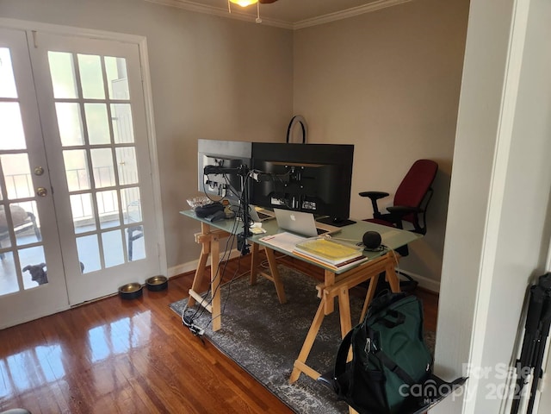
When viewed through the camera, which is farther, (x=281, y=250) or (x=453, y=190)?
(x=281, y=250)

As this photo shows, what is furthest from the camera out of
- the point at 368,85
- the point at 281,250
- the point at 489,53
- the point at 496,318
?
the point at 368,85

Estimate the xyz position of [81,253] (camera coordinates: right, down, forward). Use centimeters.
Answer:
(-160, 38, 292)

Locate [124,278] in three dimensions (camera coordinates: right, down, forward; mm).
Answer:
(-1350, 635, 3174)

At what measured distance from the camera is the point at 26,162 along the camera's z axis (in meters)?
2.57

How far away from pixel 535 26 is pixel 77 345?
297 cm

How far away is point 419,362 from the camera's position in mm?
1351

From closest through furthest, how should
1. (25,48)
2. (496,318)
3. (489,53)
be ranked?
1. (489,53)
2. (496,318)
3. (25,48)

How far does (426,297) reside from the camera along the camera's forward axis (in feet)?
10.0

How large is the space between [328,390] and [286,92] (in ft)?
10.1

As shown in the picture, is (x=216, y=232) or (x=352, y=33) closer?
(x=216, y=232)

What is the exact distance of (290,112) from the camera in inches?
161

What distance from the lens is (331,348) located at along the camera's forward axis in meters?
2.35

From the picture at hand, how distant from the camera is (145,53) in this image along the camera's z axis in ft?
9.68

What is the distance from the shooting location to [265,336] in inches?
98.6

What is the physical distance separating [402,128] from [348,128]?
0.59 metres

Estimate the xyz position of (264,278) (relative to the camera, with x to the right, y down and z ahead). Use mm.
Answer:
(-103, 683, 3416)

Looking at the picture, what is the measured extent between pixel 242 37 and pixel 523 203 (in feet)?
9.94

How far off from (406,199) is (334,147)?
4.69 feet

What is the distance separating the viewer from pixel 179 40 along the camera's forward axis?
3.13 meters

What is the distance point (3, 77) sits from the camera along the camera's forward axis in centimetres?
242

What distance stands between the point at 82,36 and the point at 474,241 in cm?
293

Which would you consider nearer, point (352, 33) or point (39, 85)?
point (39, 85)
